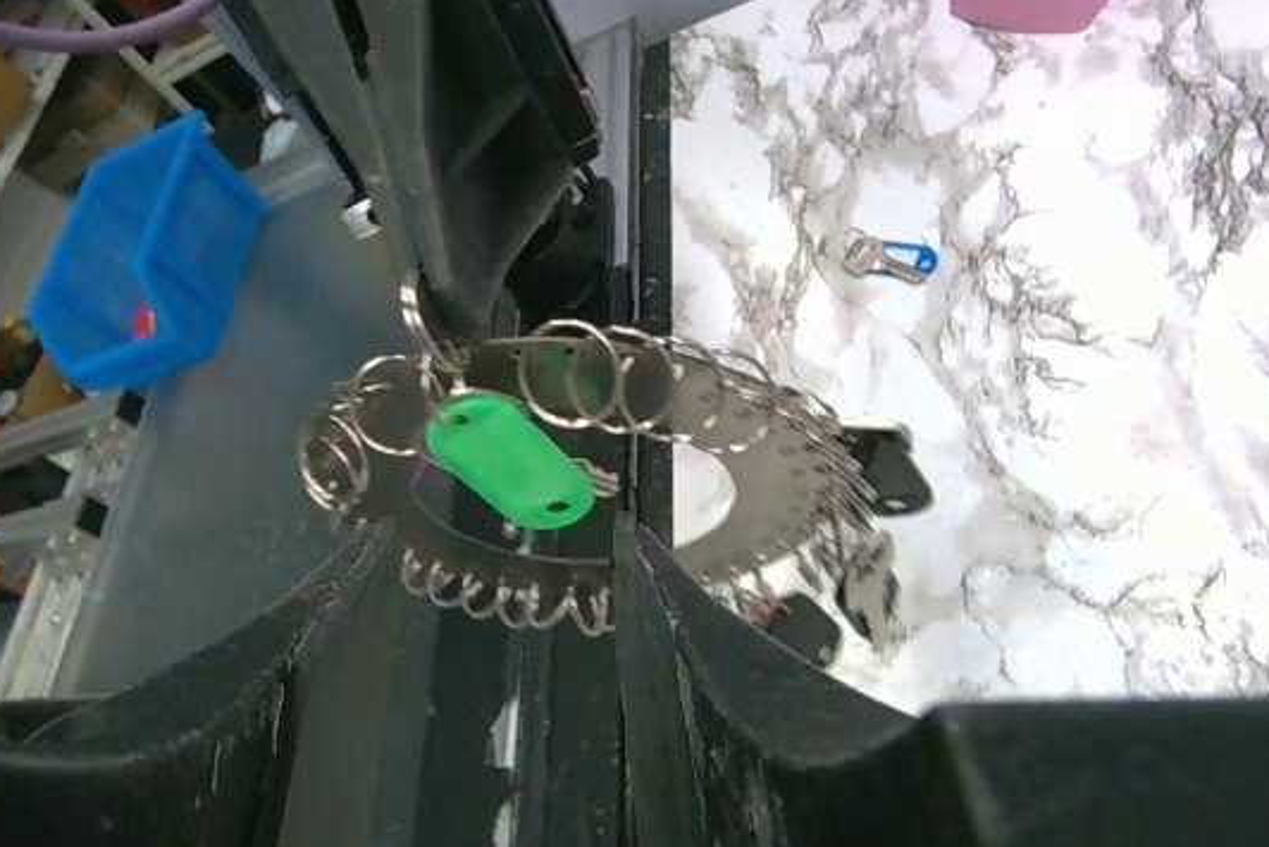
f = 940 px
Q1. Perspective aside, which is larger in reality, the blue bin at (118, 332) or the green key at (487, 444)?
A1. The blue bin.

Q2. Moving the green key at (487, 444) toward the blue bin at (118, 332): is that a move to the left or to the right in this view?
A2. Left.

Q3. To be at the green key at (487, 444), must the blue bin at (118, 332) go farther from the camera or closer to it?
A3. Closer.

